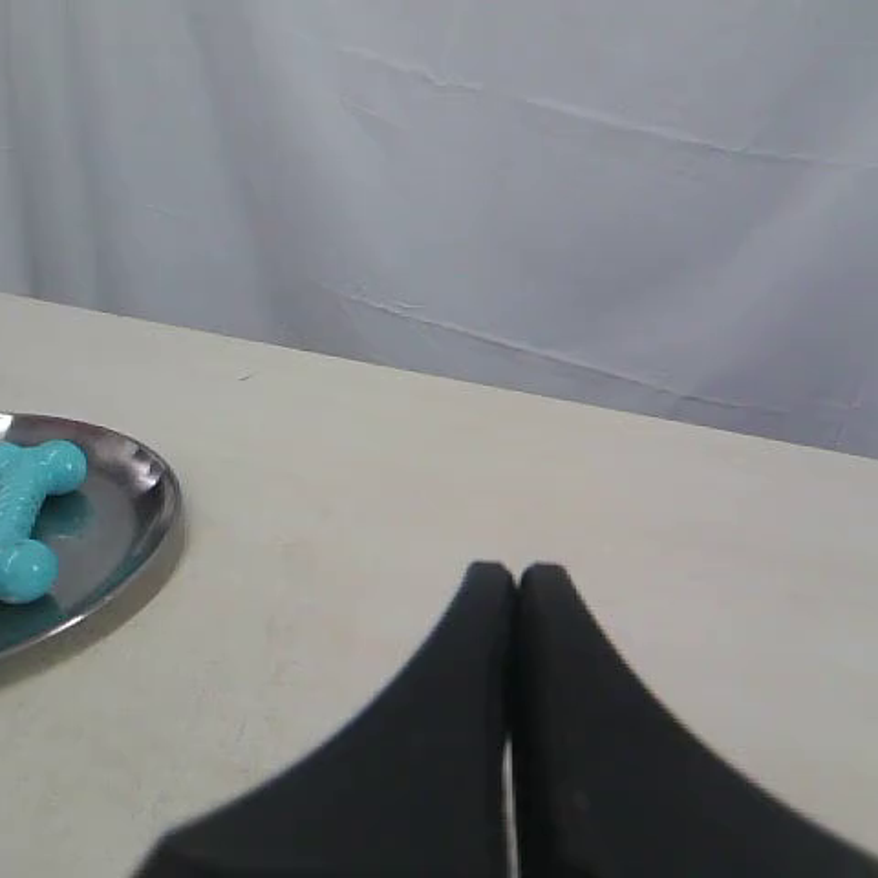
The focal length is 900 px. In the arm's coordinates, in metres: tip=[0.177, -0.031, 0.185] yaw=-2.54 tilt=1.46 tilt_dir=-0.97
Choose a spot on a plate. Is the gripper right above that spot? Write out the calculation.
Plate: at (141, 522)
Going straight down, the gripper lands: below the picture
Gap right in the picture ~ -0.186 m
Gap up in the picture ~ 0.329 m
Picture right, in the arm's axes = (cos(yaw), sin(yaw)) = (cos(-2.54), sin(-2.54)) = (-0.824, -0.566)
Picture up, in the arm's axes = (-sin(yaw), cos(yaw)) = (0.566, -0.824)
Move = gap right * picture right + gap up * picture up = -0.186 * (-0.824, -0.566) + 0.329 * (0.566, -0.824) = (0.339, -0.166) m
New position = tip + move = (0.177, -0.031) + (0.339, -0.166) = (0.516, -0.197) m
Length of the move = sqrt(0.339**2 + (-0.166)**2) = 0.377 m
Lined up (within 0.02 m)? 0.377 >= 0.02, so no
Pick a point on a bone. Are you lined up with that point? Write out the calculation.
Bone: at (10, 522)
Going straight down, the gripper lands: below the picture
Gap right in the picture ~ -0.239 m
Gap up in the picture ~ 0.298 m
Picture right, in the arm's axes = (cos(yaw), sin(yaw)) = (cos(-2.54), sin(-2.54)) = (-0.824, -0.566)
Picture up, in the arm's axes = (-sin(yaw), cos(yaw)) = (0.566, -0.824)
Move = gap right * picture right + gap up * picture up = -0.239 * (-0.824, -0.566) + 0.298 * (0.566, -0.824) = (0.366, -0.110) m
New position = tip + move = (0.177, -0.031) + (0.366, -0.110) = (0.543, -0.141) m
Length of the move = sqrt(0.366**2 + (-0.110)**2) = 0.382 m
Lined up (within 0.02 m)? 0.382 >= 0.02, so no
